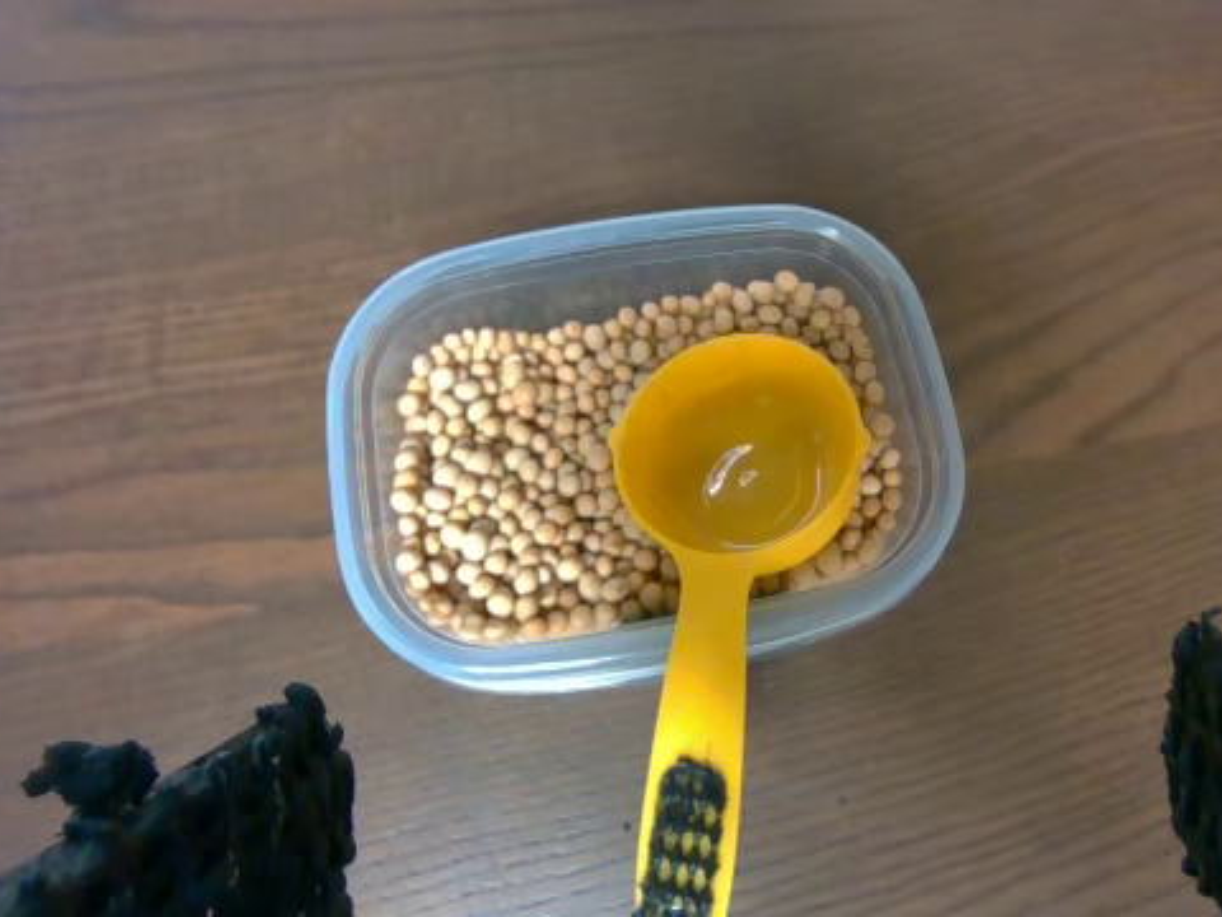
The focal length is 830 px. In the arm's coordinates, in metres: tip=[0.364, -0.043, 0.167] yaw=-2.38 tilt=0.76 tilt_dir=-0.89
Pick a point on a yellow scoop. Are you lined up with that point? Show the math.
Yellow scoop: pixel (742, 441)
Where the gripper would land, going straight down: (694, 745)
Offset right in the image ≈ 0.013 m
Offset up in the image ≈ 0.082 m
Image right, in the arm's axes = (cos(yaw), sin(yaw)) = (cos(-2.38), sin(-2.38)) = (-0.724, -0.690)
Image up, in the arm's axes = (-sin(yaw), cos(yaw)) = (0.690, -0.724)
Move = offset right * image right + offset up * image up = 0.013 * (-0.724, -0.690) + 0.082 * (0.690, -0.724) = (0.047, -0.068) m
New position = tip + move = (0.364, -0.043) + (0.047, -0.068) = (0.411, -0.111) m
Length of the move = sqrt(0.047^2 + (-0.068)^2) = 0.083 m
Lined up (within 0.02 m)? 0.083 >= 0.02, so no
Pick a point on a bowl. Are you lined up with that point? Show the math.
Bowl: pixel (525, 281)
Where the gripper would land, going straight down: (694, 745)
Offset right in the image ≈ -0.049 m
Offset up in the image ≈ 0.123 m
Image right, in the arm's axes = (cos(yaw), sin(yaw)) = (cos(-2.38), sin(-2.38)) = (-0.724, -0.690)
Image up, in the arm's axes = (-sin(yaw), cos(yaw)) = (0.690, -0.724)
Move = offset right * image right + offset up * image up = -0.049 * (-0.724, -0.690) + 0.123 * (0.690, -0.724) = (0.120, -0.055) m
New position = tip + move = (0.364, -0.043) + (0.120, -0.055) = (0.484, -0.098) m
Length of the move = sqrt(0.120^2 + (-0.055)^2) = 0.132 m
Lined up (within 0.02 m)? 0.132 >= 0.02, so no
